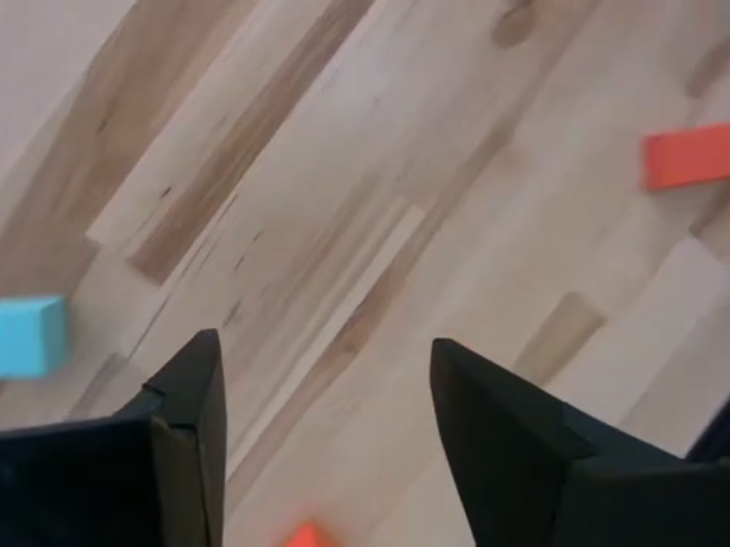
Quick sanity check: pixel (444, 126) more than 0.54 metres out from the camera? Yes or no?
no
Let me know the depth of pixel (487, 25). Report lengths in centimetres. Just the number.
25.3
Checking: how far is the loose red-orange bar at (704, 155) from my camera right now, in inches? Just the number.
10.8
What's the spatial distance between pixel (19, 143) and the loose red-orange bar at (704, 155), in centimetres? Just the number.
34.1
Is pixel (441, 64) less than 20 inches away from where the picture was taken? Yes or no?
yes
